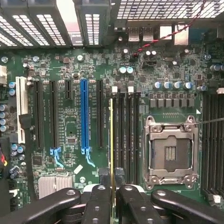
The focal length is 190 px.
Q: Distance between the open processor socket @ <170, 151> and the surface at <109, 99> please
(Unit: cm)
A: Around 11 cm
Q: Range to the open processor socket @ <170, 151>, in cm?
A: Around 26 cm
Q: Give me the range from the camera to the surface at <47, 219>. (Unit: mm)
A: Around 82 mm
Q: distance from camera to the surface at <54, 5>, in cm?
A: Around 14 cm
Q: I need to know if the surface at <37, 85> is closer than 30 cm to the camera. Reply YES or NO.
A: YES
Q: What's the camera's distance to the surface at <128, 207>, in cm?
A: Around 9 cm
